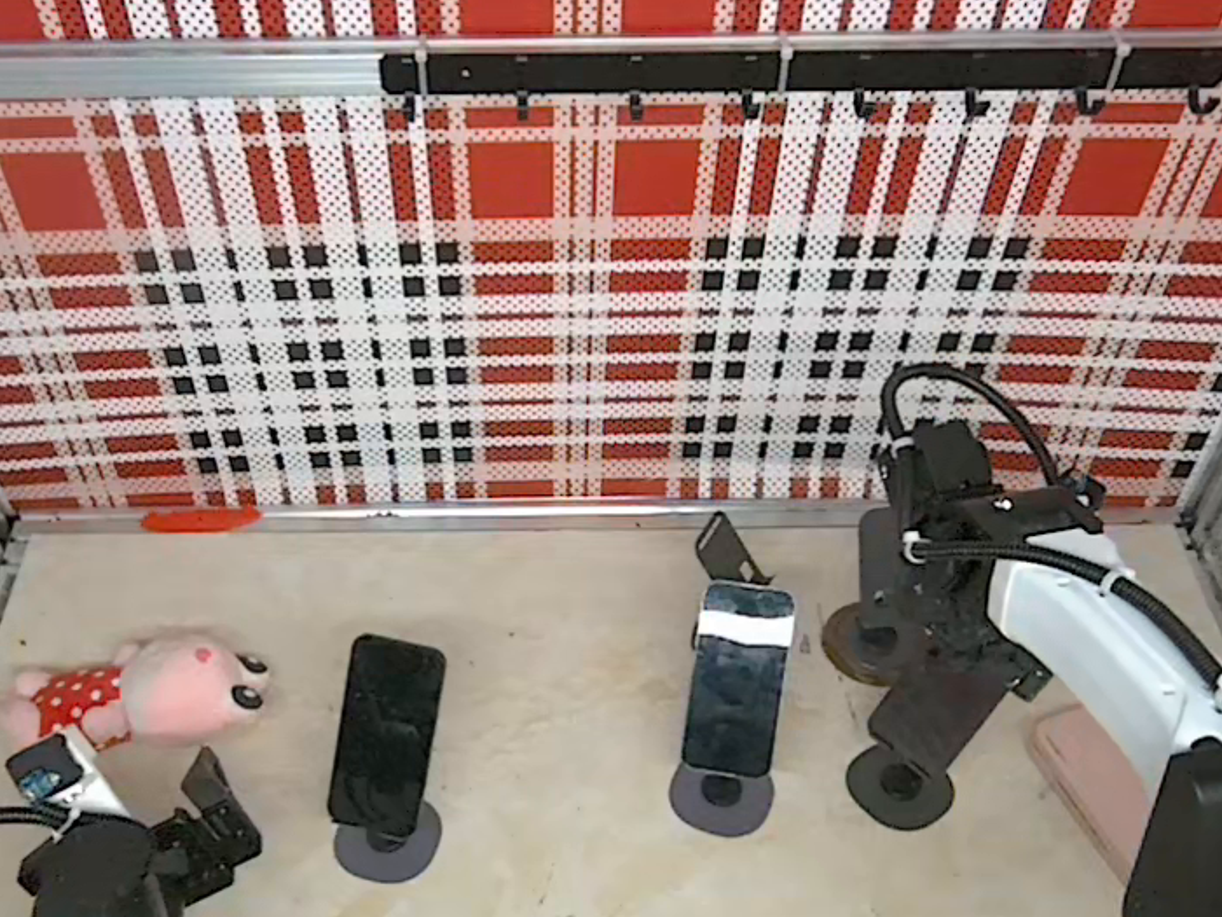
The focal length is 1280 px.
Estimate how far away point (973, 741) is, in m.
0.96
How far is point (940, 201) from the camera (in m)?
1.02
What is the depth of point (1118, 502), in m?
1.26
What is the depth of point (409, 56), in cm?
88.8
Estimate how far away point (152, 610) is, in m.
1.18
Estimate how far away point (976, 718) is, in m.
0.95
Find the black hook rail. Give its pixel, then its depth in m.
(859, 72), 0.893 m
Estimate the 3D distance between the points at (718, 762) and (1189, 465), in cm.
60.8
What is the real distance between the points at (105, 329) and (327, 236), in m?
0.22
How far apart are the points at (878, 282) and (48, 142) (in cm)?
68.0
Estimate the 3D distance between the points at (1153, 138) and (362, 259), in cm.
62.9
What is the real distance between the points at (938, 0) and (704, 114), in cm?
17.8
